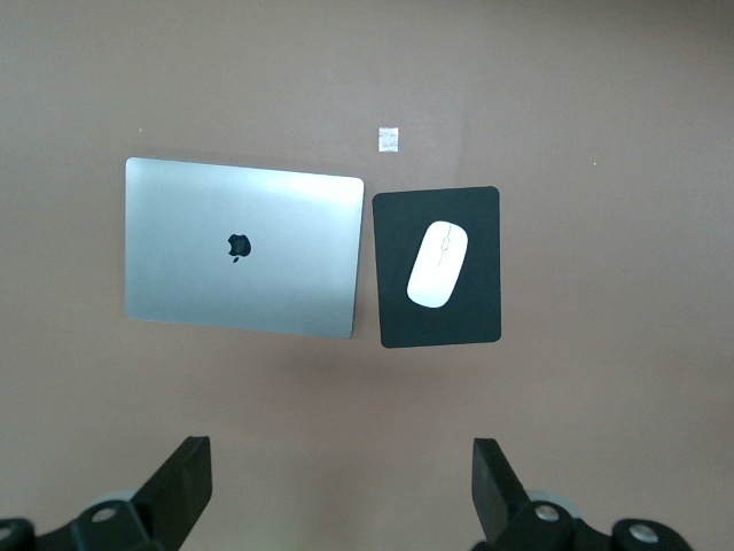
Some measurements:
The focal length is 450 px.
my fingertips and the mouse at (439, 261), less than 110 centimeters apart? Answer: Yes.
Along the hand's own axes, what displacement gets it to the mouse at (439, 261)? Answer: Right: 10.0 centimeters / up: 5.1 centimeters / forward: 42.5 centimeters.
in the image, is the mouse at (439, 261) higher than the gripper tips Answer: Yes.
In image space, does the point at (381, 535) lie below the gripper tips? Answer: Yes.
